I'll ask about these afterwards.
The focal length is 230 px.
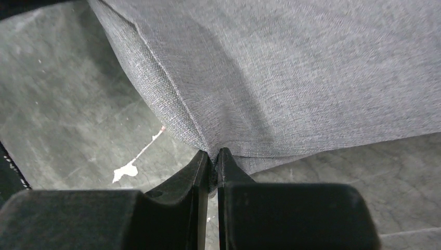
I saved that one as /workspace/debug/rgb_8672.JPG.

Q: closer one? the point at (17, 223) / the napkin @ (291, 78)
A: The point at (17, 223)
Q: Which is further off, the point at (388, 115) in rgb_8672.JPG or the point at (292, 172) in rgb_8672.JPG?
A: The point at (292, 172) in rgb_8672.JPG
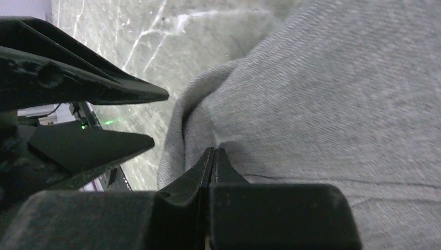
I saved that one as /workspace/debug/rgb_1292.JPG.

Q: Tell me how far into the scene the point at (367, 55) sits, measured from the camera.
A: Approximately 8.1 centimeters
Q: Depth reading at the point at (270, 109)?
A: Approximately 11.0 centimeters
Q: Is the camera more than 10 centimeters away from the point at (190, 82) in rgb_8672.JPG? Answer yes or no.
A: Yes
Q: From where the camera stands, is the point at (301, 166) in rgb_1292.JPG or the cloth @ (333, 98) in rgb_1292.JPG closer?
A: The cloth @ (333, 98) in rgb_1292.JPG
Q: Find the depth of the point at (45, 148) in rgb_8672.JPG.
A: Approximately 24.6 centimeters
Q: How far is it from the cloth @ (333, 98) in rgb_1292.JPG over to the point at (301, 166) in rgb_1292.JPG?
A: Approximately 3.9 centimeters
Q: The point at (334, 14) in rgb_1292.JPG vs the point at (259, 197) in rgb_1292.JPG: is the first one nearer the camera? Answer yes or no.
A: No
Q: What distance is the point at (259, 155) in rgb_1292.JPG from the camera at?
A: Approximately 12.6 centimeters
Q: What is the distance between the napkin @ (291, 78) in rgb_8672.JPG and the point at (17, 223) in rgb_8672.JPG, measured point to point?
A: Approximately 15.5 centimeters
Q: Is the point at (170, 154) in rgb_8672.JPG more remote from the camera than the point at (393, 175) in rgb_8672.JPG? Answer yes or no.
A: Yes
